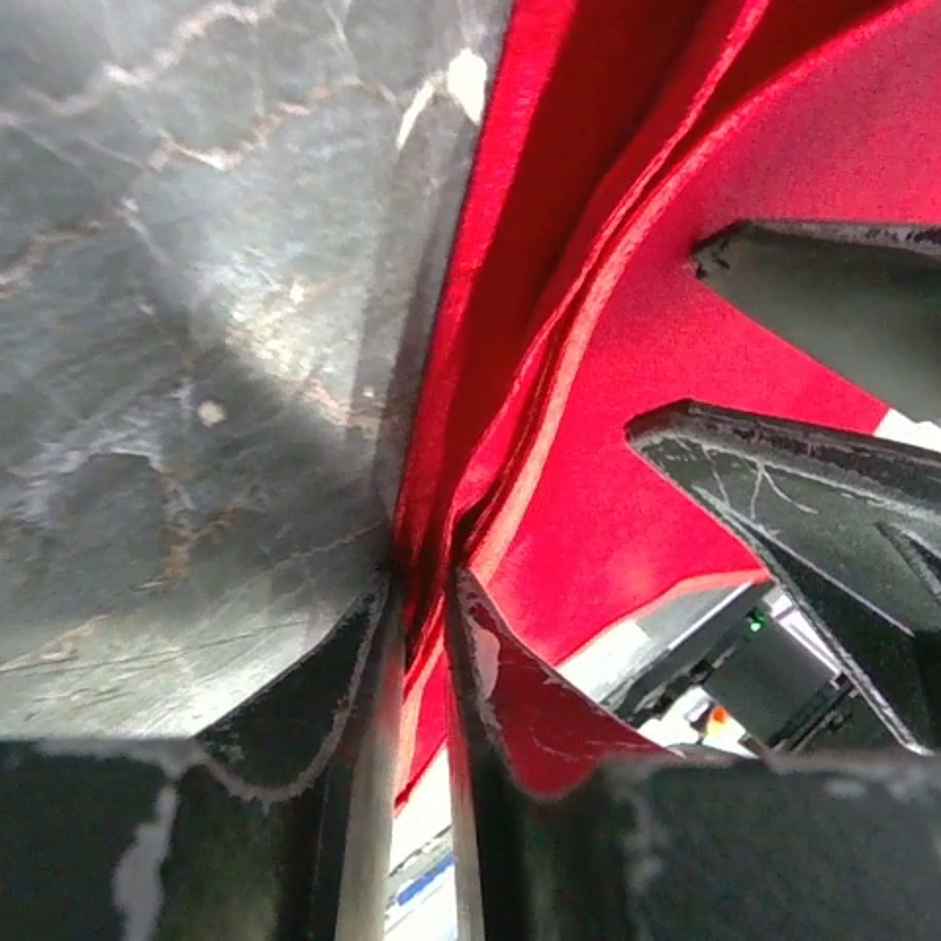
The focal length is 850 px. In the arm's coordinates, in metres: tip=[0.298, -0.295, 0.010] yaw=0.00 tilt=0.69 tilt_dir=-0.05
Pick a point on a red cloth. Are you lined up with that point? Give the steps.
Red cloth: at (687, 116)
Spot straight below the gripper: (410, 573)
Error right in the image ≈ 0.041 m
Error up in the image ≈ 0.074 m
Image right, in the arm's axes = (cos(yaw), sin(yaw)) = (cos(0.00), sin(0.00)) = (1.000, 0.000)
Image up, in the arm's axes = (-sin(yaw), cos(yaw)) = (0.000, 1.000)
Move = error right × image right + error up × image up = 0.041 × (1.000, 0.000) + 0.074 × (0.000, 1.000) = (0.041, 0.074) m
Target = tip + move = (0.298, -0.295) + (0.041, 0.074) = (0.339, -0.221) m
Distance to move = √(0.041² + 0.074²) = 0.085 m
Lined up (within 0.02 m)? 0.085 ≥ 0.02, so no
